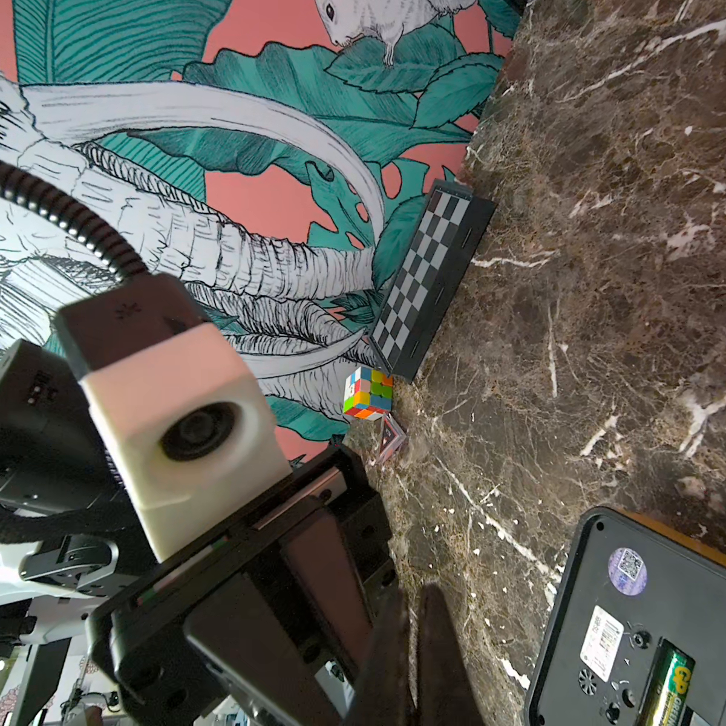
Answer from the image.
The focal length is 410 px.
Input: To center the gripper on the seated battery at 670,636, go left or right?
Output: For the seated battery at 670,636, it's right.
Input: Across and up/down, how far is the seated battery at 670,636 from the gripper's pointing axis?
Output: Go 5.3 inches right and 4.7 inches down.
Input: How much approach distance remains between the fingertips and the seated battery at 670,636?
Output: 2.7 inches from the fingertips.
